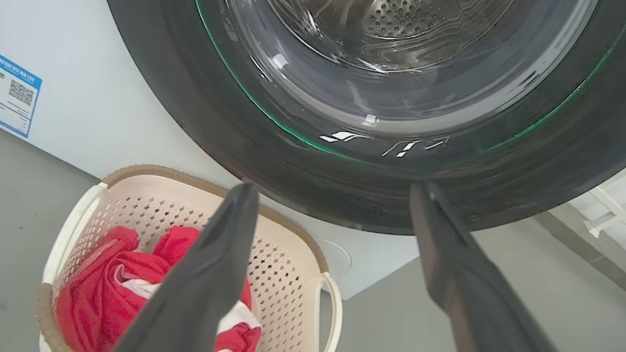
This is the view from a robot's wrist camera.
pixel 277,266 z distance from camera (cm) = 57.1
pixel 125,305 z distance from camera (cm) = 42.1
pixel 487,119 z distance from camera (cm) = 40.9
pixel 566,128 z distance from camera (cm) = 36.8
